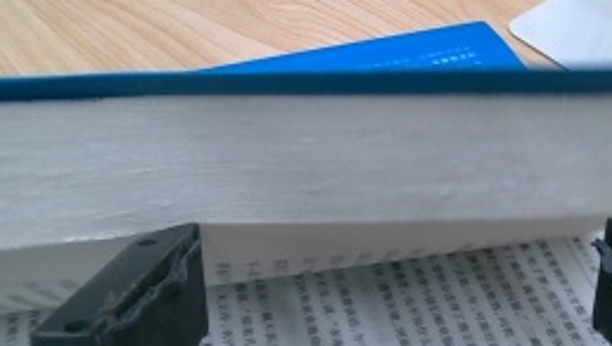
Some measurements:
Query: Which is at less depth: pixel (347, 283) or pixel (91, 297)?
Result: pixel (91, 297)
